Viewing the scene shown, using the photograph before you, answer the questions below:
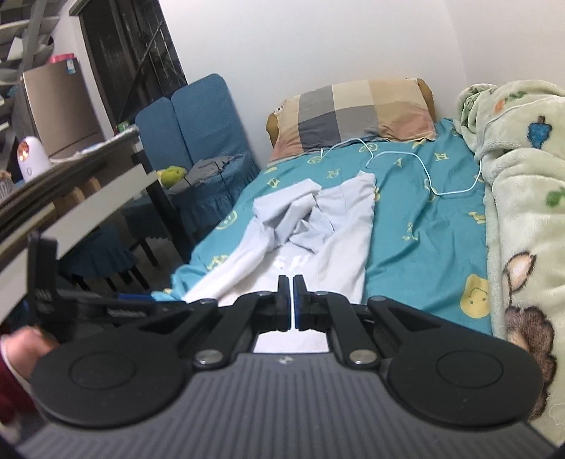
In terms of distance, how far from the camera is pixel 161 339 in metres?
0.057

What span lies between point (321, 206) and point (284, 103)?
35.05 inches

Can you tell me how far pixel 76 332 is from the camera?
0.168 meters

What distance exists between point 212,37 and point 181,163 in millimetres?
797

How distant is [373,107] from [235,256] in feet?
2.868

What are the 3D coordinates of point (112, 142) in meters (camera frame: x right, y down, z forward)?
(-0.592, -0.263, 0.719)

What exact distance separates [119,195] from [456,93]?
1.603 m

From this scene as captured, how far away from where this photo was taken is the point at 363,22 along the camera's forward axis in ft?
3.316

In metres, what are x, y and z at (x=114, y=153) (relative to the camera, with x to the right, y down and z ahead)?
(-0.674, -0.261, 0.847)

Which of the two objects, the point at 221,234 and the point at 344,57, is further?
the point at 344,57

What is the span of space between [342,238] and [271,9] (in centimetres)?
133.0

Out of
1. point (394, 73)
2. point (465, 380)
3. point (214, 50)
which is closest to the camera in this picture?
point (465, 380)

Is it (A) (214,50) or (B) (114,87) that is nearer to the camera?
(A) (214,50)

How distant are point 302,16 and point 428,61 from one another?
2.272 ft

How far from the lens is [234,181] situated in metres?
1.203

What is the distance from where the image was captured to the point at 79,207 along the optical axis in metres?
0.609

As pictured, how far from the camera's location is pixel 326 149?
102.4 centimetres

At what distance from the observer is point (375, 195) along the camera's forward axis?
1.965 ft

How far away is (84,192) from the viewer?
0.663 meters

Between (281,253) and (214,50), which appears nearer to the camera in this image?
(281,253)

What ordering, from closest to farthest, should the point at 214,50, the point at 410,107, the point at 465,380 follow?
the point at 465,380 → the point at 410,107 → the point at 214,50

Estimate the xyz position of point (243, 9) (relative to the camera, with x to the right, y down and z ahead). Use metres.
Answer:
(-0.241, -1.161, 1.090)

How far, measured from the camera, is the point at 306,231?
0.521 m
